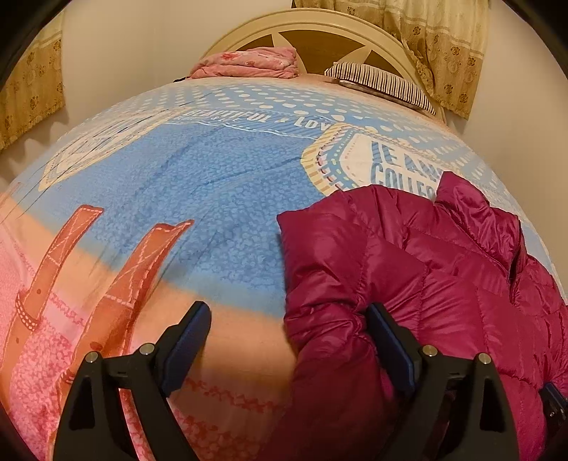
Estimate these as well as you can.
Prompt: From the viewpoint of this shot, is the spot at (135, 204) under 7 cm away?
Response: no

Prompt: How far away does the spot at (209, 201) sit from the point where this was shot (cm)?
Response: 16.6 cm

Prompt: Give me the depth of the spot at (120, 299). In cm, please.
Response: 10.0 cm

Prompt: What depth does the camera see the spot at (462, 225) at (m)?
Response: 0.155 m

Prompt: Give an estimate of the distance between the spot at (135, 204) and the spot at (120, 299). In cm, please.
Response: 9.3 cm

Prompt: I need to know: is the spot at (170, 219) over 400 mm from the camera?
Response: no

